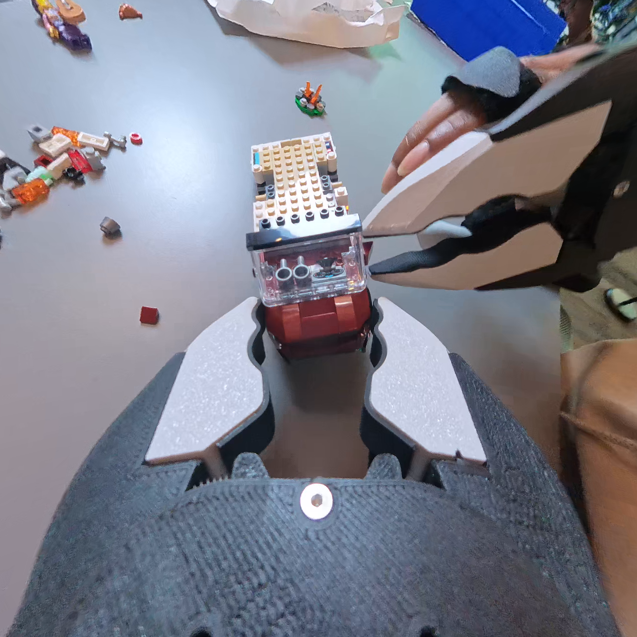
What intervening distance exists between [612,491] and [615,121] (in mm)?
214

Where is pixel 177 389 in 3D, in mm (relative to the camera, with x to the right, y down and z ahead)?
(-40, 21, 77)

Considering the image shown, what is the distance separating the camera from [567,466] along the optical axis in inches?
8.26

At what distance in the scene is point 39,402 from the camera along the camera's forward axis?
0.128m

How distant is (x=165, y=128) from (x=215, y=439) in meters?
0.255

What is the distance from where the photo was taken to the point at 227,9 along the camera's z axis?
0.923ft

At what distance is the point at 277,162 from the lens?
0.610 feet

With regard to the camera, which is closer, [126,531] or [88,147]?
[126,531]

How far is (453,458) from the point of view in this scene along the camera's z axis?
2.42 inches

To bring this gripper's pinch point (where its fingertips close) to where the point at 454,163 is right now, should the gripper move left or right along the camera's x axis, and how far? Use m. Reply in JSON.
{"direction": "right", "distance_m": 0.052}

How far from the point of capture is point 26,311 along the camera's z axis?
14.0cm

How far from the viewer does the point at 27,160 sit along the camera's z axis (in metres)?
0.170

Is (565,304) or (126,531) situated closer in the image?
(126,531)

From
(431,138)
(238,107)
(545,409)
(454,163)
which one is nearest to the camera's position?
(454,163)

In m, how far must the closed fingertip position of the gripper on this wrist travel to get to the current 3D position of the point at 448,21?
0.790

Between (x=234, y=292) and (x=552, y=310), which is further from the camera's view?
(x=552, y=310)

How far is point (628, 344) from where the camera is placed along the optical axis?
22.3 centimetres

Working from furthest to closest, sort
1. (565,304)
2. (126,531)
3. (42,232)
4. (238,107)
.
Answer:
1. (565,304)
2. (238,107)
3. (42,232)
4. (126,531)

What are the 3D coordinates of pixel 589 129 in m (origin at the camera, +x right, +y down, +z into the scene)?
(0.098, -0.069, 0.097)

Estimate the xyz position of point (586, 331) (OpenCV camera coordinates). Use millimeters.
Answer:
(1585, 75, 1579)

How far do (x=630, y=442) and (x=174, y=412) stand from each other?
0.898ft

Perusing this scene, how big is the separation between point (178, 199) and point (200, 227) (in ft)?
0.090

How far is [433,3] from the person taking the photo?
21.94 inches

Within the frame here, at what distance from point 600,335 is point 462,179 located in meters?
2.233

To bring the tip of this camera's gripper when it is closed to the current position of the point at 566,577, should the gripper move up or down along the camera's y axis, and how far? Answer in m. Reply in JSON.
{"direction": "down", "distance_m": 0.052}

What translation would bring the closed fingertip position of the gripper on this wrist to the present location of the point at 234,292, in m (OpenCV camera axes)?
(-0.056, -0.008, 0.037)

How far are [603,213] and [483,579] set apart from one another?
0.151 meters
